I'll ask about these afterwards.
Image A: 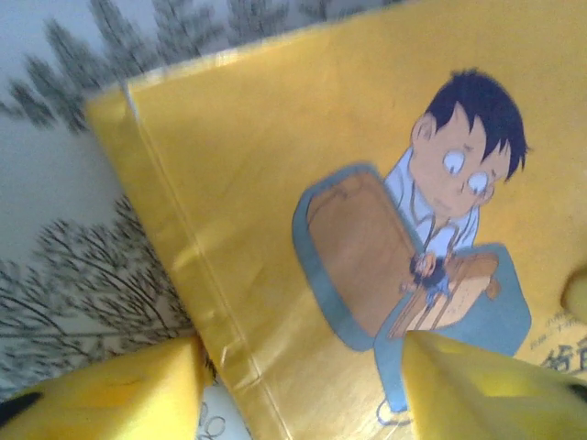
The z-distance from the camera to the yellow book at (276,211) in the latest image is 93 mm.
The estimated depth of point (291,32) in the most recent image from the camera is 98 mm.
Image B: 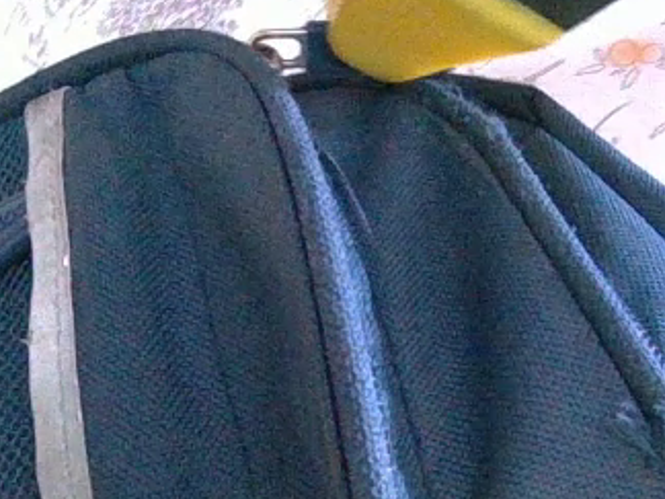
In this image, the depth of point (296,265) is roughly 107 mm.
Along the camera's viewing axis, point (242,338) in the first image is 92 mm out.
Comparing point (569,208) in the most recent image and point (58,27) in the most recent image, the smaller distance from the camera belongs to point (569,208) in the most recent image.
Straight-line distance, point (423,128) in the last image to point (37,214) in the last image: 70 mm.
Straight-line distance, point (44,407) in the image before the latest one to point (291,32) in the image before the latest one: 101 mm.
